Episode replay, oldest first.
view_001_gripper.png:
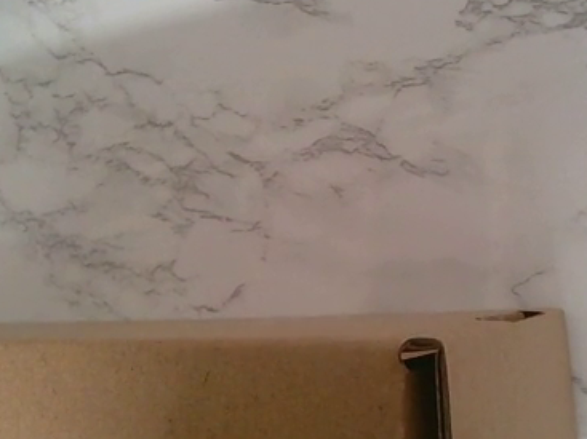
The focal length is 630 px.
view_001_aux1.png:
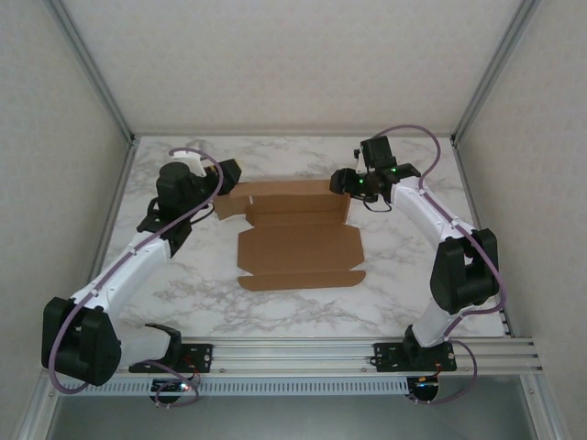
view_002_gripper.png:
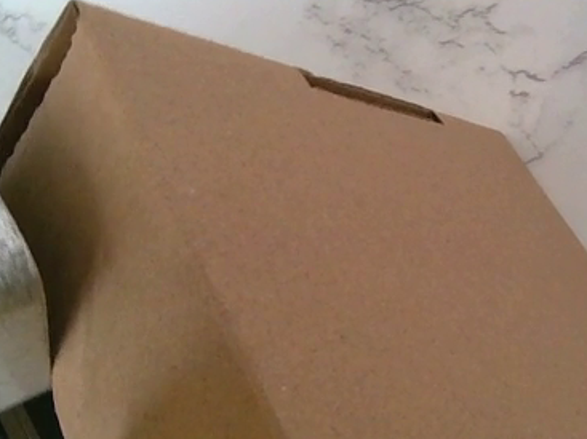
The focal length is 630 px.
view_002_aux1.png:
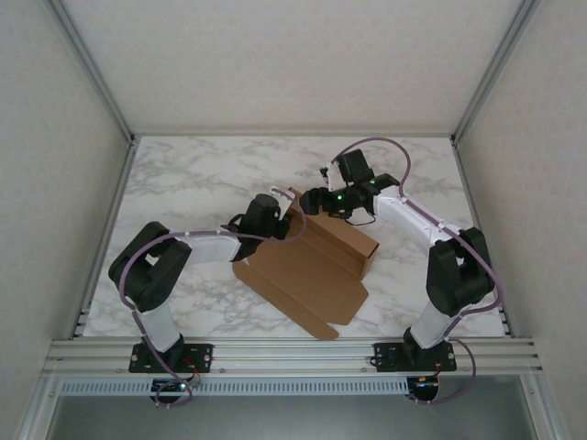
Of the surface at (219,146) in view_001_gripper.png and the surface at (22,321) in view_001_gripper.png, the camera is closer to the surface at (219,146) in view_001_gripper.png.
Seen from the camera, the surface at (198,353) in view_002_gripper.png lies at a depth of 3.4 inches.
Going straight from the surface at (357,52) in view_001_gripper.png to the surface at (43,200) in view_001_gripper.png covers 7.4 inches.
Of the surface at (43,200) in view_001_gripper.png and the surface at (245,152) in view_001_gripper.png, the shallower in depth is the surface at (245,152) in view_001_gripper.png.
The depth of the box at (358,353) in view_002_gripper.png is 3.7 inches.
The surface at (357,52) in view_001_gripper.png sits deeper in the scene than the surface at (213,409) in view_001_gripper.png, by 6.6 inches.
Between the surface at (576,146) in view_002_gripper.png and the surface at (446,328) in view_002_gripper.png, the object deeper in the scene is the surface at (576,146) in view_002_gripper.png.
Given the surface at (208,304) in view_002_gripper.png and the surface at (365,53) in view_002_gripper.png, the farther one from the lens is the surface at (365,53) in view_002_gripper.png.
